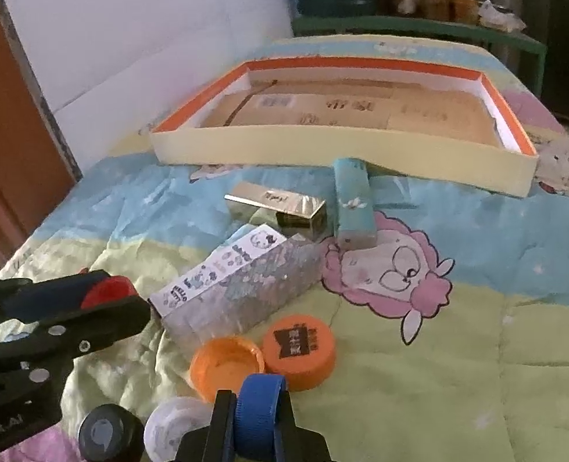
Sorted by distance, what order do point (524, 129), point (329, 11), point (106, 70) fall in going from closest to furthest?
1. point (524, 129)
2. point (106, 70)
3. point (329, 11)

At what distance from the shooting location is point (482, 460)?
98 mm

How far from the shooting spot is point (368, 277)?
174mm

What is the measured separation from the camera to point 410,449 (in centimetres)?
10.7

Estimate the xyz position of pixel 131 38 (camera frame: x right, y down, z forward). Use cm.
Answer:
(-18.2, -25.6, 37.9)

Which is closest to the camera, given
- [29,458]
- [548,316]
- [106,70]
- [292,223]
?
[29,458]

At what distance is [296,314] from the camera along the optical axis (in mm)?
163

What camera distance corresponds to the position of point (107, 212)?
0.260 meters

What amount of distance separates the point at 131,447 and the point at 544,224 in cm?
26.2

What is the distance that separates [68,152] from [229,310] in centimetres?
28.1

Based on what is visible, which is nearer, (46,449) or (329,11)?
(46,449)

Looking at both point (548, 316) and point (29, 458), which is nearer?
point (29, 458)

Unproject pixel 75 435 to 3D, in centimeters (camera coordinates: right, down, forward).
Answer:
(-9.6, 9.0, 12.4)

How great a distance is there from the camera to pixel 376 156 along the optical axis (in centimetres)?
23.9

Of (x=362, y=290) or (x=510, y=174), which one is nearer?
(x=362, y=290)

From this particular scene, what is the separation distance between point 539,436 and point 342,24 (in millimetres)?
1155

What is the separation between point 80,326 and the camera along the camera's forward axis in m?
0.120

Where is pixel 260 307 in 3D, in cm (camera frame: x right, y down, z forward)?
(-1.1, 3.4, 15.8)

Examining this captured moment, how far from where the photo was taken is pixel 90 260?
0.216 metres

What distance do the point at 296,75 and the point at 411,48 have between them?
1.034ft

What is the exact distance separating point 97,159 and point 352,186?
283 millimetres

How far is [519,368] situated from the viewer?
0.407ft

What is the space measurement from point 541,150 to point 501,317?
222mm
